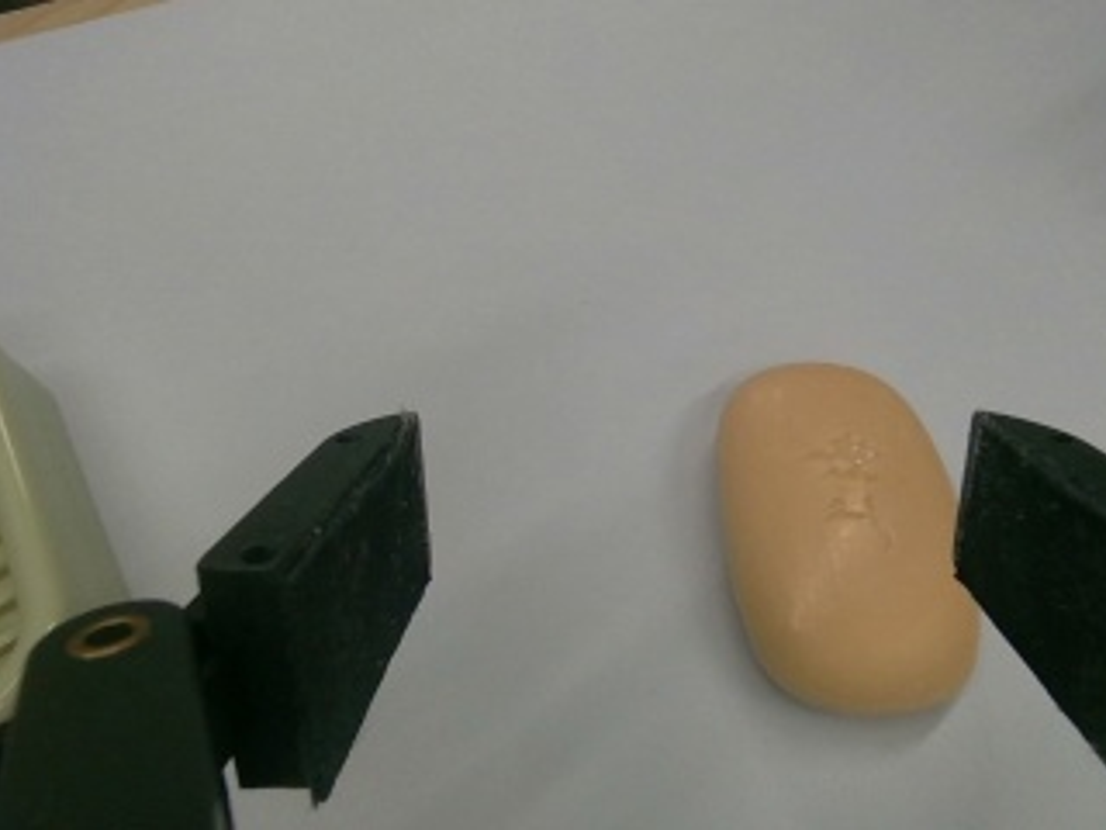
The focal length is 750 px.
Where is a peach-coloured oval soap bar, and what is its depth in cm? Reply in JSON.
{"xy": [855, 606], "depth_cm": 16.0}
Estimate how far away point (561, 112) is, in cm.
29.9
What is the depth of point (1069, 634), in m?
0.08
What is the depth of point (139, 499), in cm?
19.2
